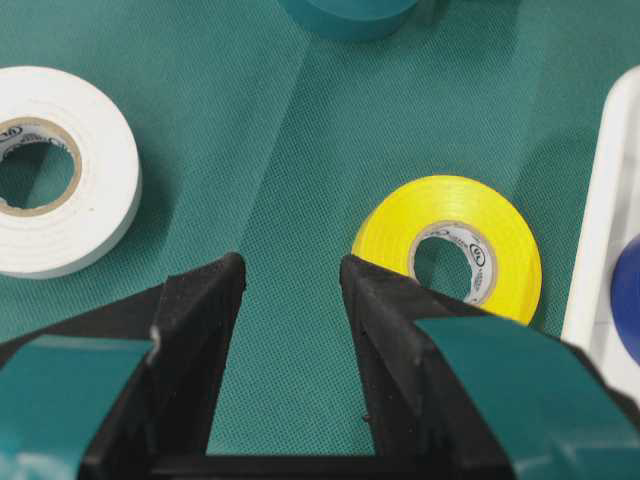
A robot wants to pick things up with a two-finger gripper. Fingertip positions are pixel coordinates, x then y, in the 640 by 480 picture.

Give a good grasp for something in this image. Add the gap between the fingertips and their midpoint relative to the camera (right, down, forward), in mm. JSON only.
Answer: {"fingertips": [[351, 199], [543, 288]], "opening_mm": 89, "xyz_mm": [55, -2, 268]}

